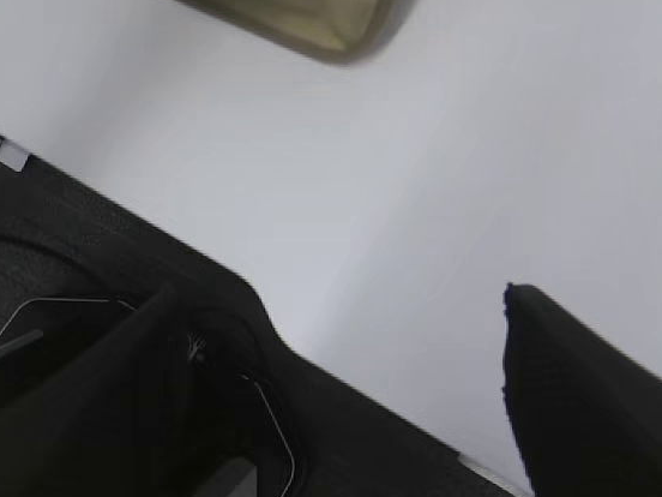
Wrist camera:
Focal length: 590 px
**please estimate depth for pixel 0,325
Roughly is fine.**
About 1069mm

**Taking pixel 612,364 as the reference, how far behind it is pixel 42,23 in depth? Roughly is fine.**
About 341mm

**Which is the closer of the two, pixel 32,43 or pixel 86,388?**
Pixel 86,388

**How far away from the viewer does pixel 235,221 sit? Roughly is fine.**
About 397mm

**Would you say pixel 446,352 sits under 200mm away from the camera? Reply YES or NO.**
NO

